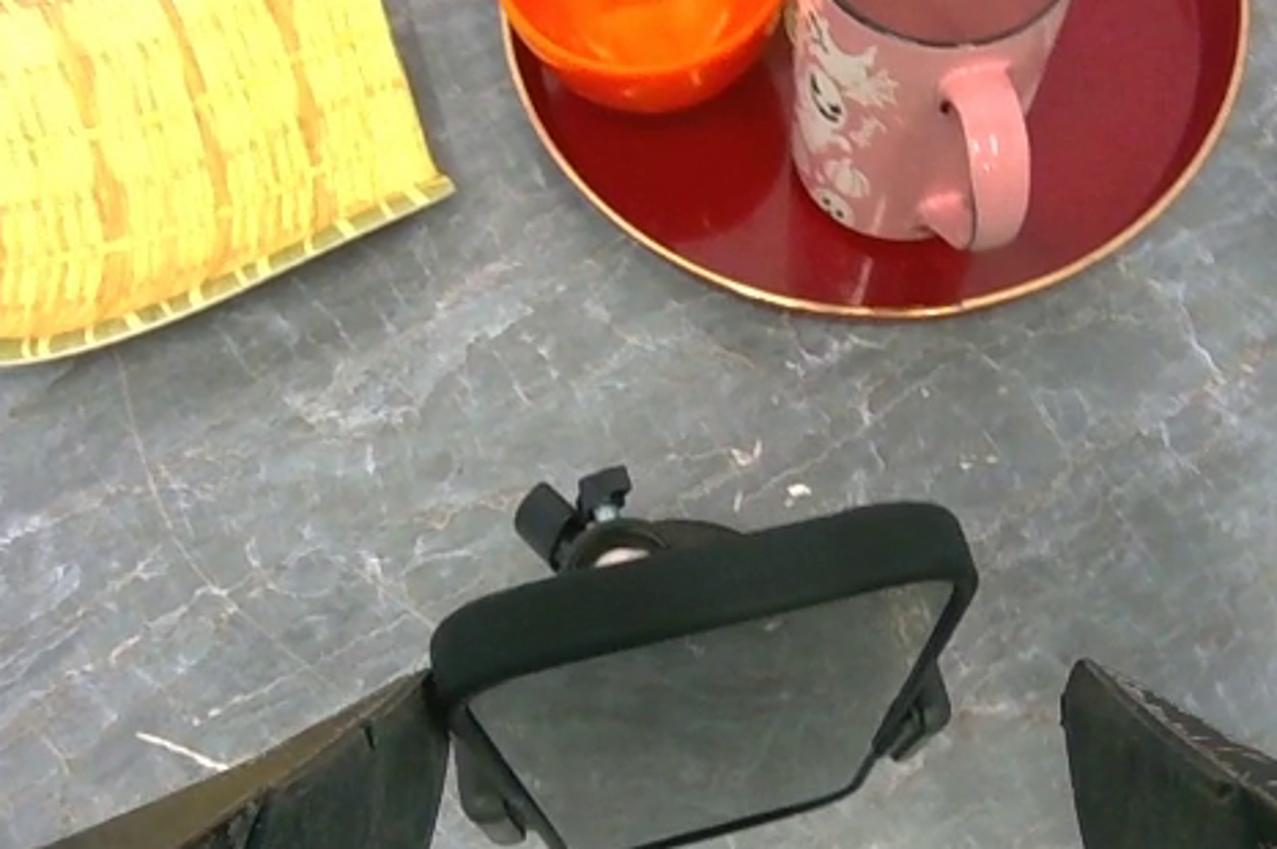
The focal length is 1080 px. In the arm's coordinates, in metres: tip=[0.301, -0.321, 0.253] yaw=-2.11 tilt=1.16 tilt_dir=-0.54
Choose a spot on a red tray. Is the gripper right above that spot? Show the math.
Red tray: pixel (1133, 102)
Going straight down, the gripper lands at: (758, 729)
Offset right in the image ≈ 0.155 m
Offset up in the image ≈ 0.284 m
Image right, in the arm's axes = (cos(yaw), sin(yaw)) = (cos(-2.11), sin(-2.11)) = (-0.513, -0.858)
Image up, in the arm's axes = (-sin(yaw), cos(yaw)) = (0.858, -0.513)
Move = offset right · image right + offset up · image up = 0.155 · (-0.513, -0.858) + 0.284 · (0.858, -0.513) = (0.164, -0.279) m
Goal = tip + move = (0.301, -0.321) + (0.164, -0.279) = (0.465, -0.600) m
Distance to move = √(0.164² + (-0.279)²) = 0.324 m
Lined up (within 0.02 m)? 0.324 ≥ 0.02, so no
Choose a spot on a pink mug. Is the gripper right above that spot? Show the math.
Pink mug: pixel (933, 6)
Going straight down, the gripper lands at: (758, 729)
Offset right in the image ≈ 0.052 m
Offset up in the image ≈ 0.226 m
Image right, in the arm's axes = (cos(yaw), sin(yaw)) = (cos(-2.11), sin(-2.11)) = (-0.513, -0.858)
Image up, in the arm's axes = (-sin(yaw), cos(yaw)) = (0.858, -0.513)
Move = offset right · image right + offset up · image up = 0.052 · (-0.513, -0.858) + 0.226 · (0.858, -0.513) = (0.167, -0.161) m
Goal = tip + move = (0.301, -0.321) + (0.167, -0.161) = (0.468, -0.482) m
Distance to move = √(0.167² + (-0.161)²) = 0.232 m
Lined up (within 0.02 m)? 0.232 ≥ 0.02, so no
